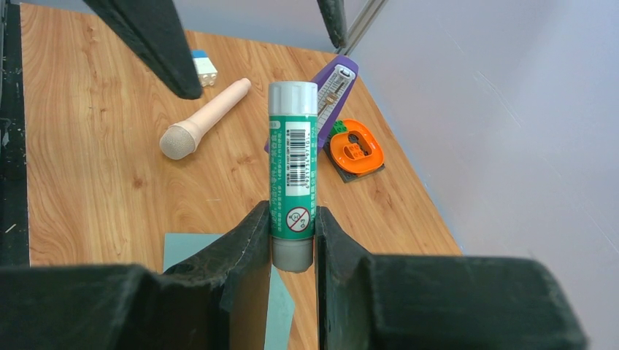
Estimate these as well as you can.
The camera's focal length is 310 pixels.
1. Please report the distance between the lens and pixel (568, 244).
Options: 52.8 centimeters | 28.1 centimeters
52.8 centimeters
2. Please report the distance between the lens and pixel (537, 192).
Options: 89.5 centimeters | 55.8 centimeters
55.8 centimeters
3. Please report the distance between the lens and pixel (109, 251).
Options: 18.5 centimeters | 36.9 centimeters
36.9 centimeters
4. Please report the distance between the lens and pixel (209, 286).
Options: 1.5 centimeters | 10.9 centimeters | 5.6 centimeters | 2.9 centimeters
5.6 centimeters
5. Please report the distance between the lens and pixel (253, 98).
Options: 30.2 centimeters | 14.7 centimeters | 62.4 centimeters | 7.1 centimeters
62.4 centimeters
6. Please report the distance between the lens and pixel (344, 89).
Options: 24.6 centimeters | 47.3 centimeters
47.3 centimeters
